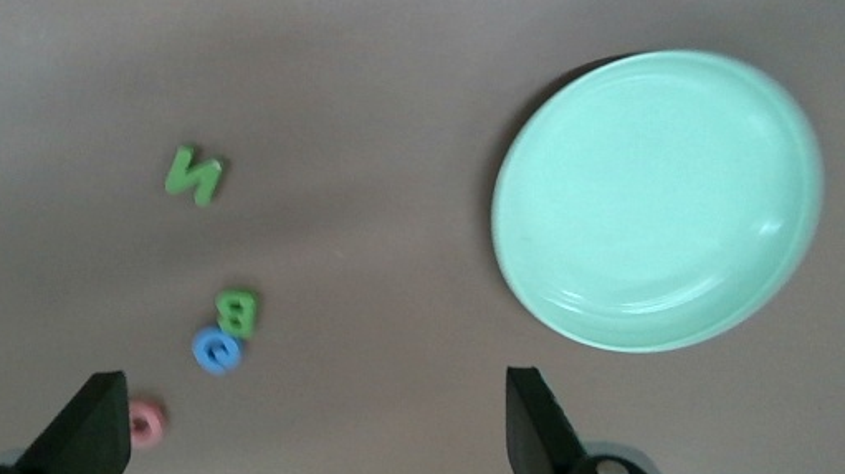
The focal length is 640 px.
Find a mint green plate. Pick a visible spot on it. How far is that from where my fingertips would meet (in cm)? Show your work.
Where the fingertips would meet: at (317, 380), depth ≈ 16.4 cm
Mint green plate: at (655, 210), depth ≈ 41.5 cm
Ahead = object depth − fingertip depth = 41.5 − 16.4 = 25.1 cm
Right of the fingertips ≈ 20.4 cm
Down from the fingertips ≈ -1.9 cm
Straight-line distance = √(ahead² + right² + down²) = √(25.1² + 20.4² + (-1.9)²) = 32.4 cm
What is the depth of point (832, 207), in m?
0.42
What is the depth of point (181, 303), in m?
0.44
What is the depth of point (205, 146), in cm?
40.8
